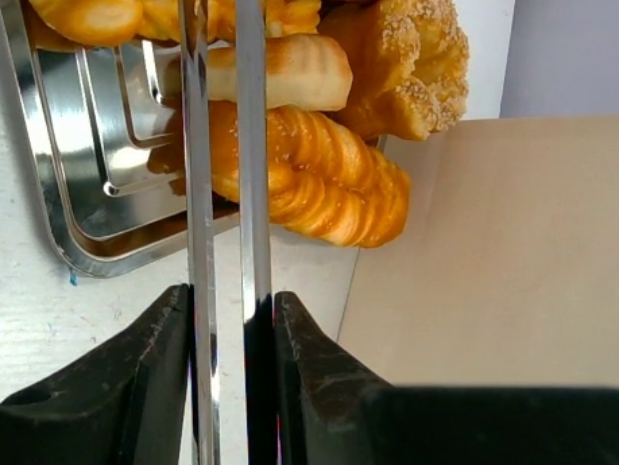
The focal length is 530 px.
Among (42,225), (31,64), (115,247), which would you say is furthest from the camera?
(115,247)

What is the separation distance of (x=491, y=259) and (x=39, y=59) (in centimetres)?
36.2

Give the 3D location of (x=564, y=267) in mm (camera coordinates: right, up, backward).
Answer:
(192, -27, -422)

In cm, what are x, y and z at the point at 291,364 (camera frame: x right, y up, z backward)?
(-0.3, -2.3, -9.2)

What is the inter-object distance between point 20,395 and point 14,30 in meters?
0.211

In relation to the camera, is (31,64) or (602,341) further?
(602,341)

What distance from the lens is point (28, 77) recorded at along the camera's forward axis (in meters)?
0.233

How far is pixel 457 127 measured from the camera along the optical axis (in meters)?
0.488

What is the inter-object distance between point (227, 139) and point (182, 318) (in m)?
0.202

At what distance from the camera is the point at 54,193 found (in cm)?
25.1

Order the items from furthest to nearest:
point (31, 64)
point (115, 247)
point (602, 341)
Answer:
point (602, 341), point (115, 247), point (31, 64)

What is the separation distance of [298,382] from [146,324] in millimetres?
44

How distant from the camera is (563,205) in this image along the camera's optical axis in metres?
0.429

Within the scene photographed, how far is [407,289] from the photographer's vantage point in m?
0.482

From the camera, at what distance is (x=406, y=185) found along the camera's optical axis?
464 mm

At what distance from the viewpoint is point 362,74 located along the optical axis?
383 millimetres

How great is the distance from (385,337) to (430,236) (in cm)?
9.9

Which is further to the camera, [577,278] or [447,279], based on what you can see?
[447,279]

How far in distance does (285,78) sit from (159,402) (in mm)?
231

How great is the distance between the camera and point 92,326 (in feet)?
0.934

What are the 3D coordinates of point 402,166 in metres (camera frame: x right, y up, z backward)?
(0.086, 0.062, -0.509)

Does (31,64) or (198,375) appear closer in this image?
(198,375)

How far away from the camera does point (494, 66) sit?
786mm
